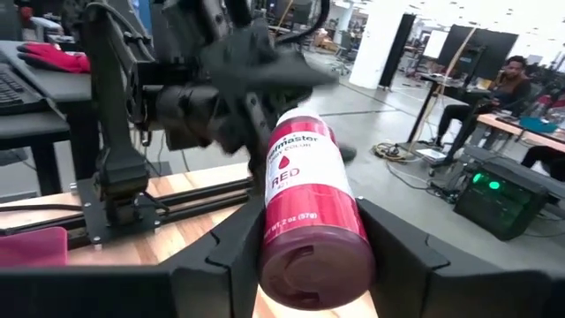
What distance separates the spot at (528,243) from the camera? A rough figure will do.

Maybe 2.5 m.

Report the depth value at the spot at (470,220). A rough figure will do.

Roughly 2.6 m from the viewpoint.

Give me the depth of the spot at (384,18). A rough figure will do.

5.0 m from the camera.

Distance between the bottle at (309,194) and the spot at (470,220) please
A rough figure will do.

Estimated: 3.1 m.

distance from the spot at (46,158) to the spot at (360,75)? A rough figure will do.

Somewhere around 5.2 m.

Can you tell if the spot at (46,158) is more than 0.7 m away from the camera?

yes

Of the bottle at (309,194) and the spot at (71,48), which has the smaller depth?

The bottle at (309,194) is in front.

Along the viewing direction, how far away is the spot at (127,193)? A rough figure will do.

It's about 0.5 m away.

